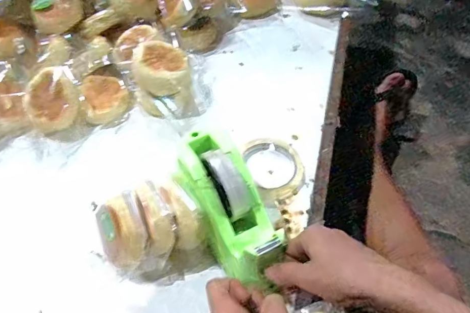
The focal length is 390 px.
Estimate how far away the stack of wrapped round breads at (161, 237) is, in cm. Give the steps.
Edge pixels: (103, 250), (204, 221)
Real size ≈ 13.0 cm
Apparent size = sqrt((204 - 103)^2 + (250 - 221)^2) = 105 px
Distance = focal length * real size / apparent size = 390 * 13.0 / 105 = 48.3 cm
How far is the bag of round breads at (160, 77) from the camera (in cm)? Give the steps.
Edge pixels: (135, 25), (185, 118)
Real size ≈ 17.4 cm
Apparent size = sqrt((185 - 135)^2 + (118 - 25)^2) = 106 px
Distance = focal length * real size / apparent size = 390 * 17.4 / 106 = 64.0 cm
